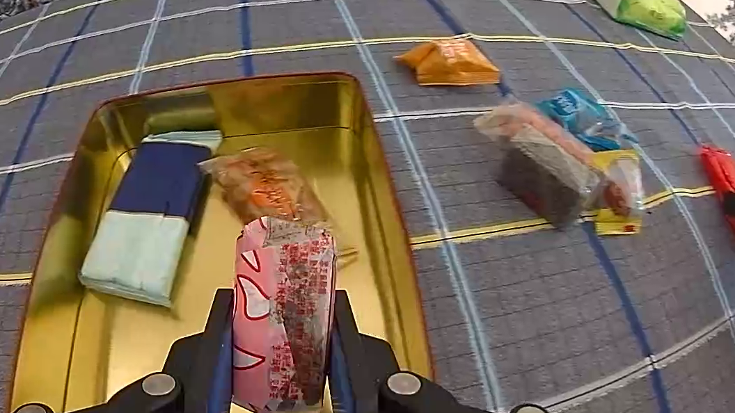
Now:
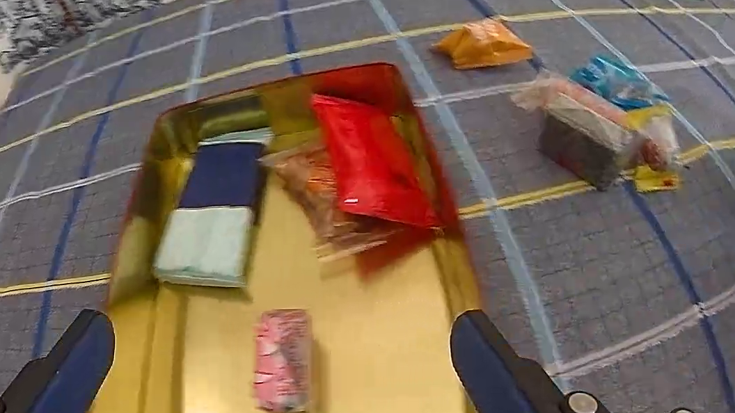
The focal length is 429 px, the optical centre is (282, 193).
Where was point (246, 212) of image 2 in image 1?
[180, 222]
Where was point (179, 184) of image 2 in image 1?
[113, 182]
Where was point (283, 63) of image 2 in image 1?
[235, 59]
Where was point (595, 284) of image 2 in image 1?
[545, 329]
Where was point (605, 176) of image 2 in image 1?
[565, 217]
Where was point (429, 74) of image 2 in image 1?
[389, 87]
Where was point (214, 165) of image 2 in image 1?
[151, 165]
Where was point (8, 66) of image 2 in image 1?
out of view
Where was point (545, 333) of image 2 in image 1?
[490, 378]
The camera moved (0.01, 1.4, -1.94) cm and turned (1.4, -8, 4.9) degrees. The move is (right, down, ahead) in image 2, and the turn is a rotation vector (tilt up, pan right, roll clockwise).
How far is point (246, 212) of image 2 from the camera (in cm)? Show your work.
In image 1: (180, 222)
Lens distortion: small
Without the rotation = (180, 222) rotated by (-1.4, 8, -4.9) degrees = (245, 238)
Disparity in y = 238 - 212 = 26 px
Pixels from centre = 238 - 193 = 45 px
Depth = (focal length * move down - pixels from centre * move ahead) / disparity = (429 * 1.4 - 45 * (-1.94)) / 26 = (600.6 - (-87.3)) / 26 = 687.9 / 26 = 26.5 cm
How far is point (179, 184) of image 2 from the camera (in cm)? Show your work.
In image 1: (113, 182)
Lens distortion: too large to triangulate
Depth: about 31.1 cm
